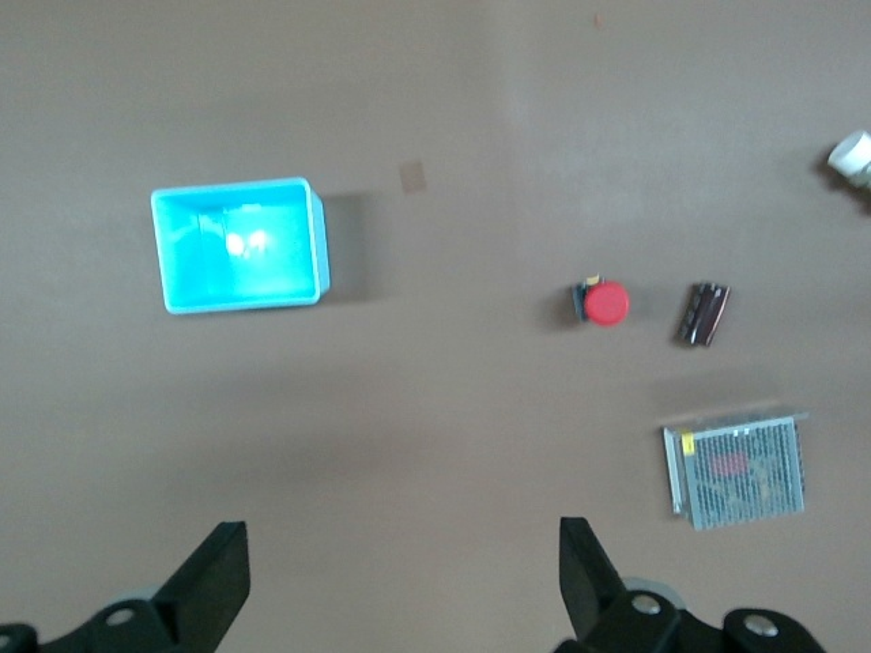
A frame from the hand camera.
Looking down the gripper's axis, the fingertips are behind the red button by 11.8 inches.
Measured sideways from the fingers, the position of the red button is 6.1 inches to the right.
